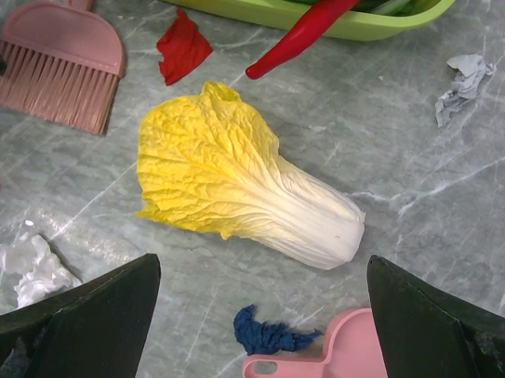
If this image were projected onto a see-through screen, is the pink dustpan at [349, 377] on the left or right for viewers on the projector's side? Right.
From the camera's view, does putting your hand on the left side of the pink dustpan and pushing move the pink dustpan toward the yellow toy cabbage? No.
Turn the image a quarter turn counterclockwise. Which of the yellow toy cabbage or the pink dustpan would then be further left? The yellow toy cabbage.
With a dark bar growing down from the image's top, would the pink dustpan stay uncovered longer than the yellow toy cabbage? Yes.
